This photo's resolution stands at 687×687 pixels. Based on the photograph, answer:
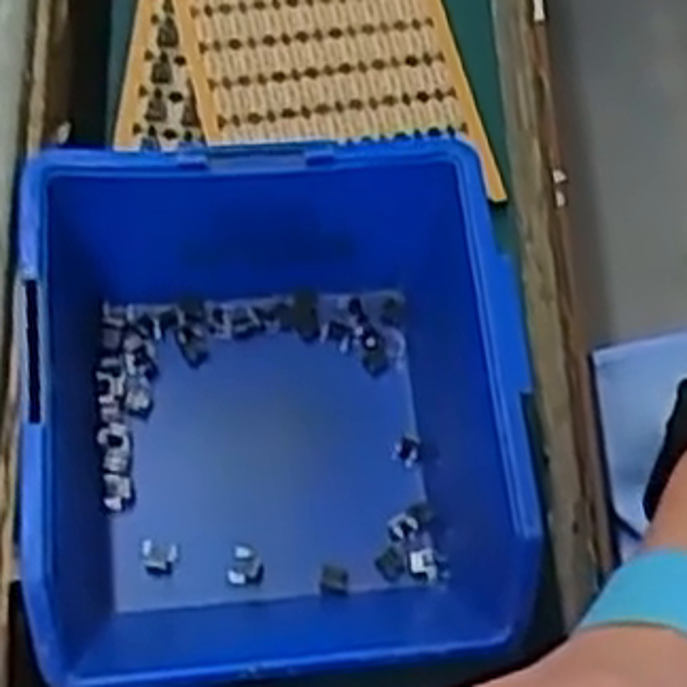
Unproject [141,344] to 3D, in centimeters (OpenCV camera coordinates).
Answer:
(-5.7, 0.0, 42.9)

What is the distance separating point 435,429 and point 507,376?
0.070 metres

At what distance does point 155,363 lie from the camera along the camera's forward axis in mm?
428

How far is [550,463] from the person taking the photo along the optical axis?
43.3 centimetres

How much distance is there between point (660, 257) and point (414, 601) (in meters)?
1.064

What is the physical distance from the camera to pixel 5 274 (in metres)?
0.372

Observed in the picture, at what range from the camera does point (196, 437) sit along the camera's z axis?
42.4 centimetres

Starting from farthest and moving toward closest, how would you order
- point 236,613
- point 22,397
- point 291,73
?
point 291,73, point 236,613, point 22,397

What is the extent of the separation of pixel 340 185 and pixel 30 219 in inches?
3.21

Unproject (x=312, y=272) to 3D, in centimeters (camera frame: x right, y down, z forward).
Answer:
(-0.9, -2.1, 43.4)

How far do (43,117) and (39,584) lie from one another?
130mm

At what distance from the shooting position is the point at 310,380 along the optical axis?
43.6 centimetres

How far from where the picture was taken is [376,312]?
1.443 feet

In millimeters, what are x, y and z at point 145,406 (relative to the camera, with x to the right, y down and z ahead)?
(-55, 17, 424)

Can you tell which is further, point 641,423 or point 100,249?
point 641,423

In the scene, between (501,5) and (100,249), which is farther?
(501,5)

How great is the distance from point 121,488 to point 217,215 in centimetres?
7.9

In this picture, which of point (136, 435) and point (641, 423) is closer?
point (136, 435)

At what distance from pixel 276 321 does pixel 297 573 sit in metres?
0.075

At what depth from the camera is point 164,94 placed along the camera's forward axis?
0.466 m

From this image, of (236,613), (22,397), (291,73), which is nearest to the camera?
(22,397)

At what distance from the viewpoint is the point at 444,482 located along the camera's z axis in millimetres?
424

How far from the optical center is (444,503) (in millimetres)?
420
